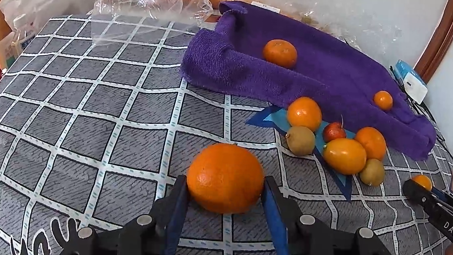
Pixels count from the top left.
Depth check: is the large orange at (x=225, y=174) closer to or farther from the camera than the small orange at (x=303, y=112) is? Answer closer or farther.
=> closer
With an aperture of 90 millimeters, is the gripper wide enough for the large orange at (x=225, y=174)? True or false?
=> True
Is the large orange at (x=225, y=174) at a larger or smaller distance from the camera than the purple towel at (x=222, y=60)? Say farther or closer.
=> closer
